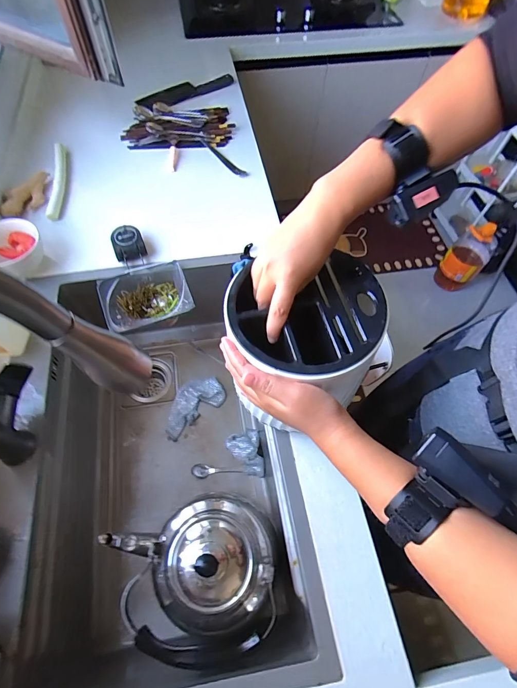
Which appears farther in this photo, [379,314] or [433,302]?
[433,302]

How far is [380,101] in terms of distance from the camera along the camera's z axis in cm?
160.6

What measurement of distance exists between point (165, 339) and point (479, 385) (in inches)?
26.52

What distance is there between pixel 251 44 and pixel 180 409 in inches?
54.00

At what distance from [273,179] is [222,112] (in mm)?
918

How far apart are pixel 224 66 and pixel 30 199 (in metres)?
0.996

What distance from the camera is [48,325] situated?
247 mm

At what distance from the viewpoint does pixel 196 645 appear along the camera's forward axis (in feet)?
1.374

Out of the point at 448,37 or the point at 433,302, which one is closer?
the point at 448,37

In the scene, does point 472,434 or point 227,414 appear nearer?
point 472,434

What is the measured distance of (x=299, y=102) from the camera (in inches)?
59.74

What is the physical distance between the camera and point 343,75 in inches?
56.55

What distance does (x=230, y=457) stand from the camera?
2.317 ft

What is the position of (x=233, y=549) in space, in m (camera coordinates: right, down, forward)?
(-0.039, 0.319, 0.508)

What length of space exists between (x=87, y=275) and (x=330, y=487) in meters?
0.604

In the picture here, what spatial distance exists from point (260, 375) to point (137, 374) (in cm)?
12.0

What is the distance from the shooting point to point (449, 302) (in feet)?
6.085

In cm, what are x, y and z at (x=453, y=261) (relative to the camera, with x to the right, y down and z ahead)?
(90.4, -37.8, 162.0)

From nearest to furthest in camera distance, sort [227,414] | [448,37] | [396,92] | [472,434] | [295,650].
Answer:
[472,434] < [295,650] < [227,414] < [448,37] < [396,92]

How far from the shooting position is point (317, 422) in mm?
322

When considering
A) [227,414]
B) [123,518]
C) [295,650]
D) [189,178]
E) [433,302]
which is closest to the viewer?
[295,650]

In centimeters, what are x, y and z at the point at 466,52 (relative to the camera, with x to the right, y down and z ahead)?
(19.4, -27.2, 33.5)

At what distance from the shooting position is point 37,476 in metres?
0.498
